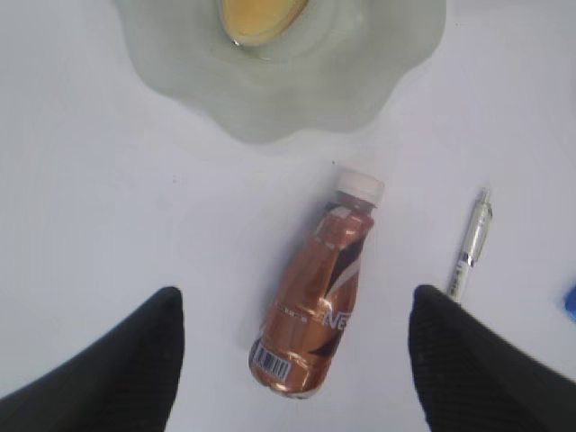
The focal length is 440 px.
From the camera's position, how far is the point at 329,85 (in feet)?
1.090

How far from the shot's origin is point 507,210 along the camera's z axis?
35.7 centimetres

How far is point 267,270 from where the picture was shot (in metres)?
0.350

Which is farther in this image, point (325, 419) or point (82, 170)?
point (325, 419)

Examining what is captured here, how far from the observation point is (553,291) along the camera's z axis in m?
0.367

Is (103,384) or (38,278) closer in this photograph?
(103,384)

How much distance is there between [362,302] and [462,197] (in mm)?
116

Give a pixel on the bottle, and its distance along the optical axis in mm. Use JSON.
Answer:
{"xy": [315, 292], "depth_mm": 300}

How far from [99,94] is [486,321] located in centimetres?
35.2

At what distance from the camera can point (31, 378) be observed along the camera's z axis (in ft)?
1.137

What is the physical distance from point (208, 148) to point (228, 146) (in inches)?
0.60

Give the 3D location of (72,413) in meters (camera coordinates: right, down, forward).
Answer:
(-0.032, 0.031, 0.066)

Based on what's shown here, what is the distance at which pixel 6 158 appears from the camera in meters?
0.330

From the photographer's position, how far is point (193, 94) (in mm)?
333

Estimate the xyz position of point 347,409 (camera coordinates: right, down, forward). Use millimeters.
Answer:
(48, 171, 365)

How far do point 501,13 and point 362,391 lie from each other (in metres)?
0.317

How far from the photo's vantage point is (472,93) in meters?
0.346

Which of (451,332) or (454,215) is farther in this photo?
(454,215)
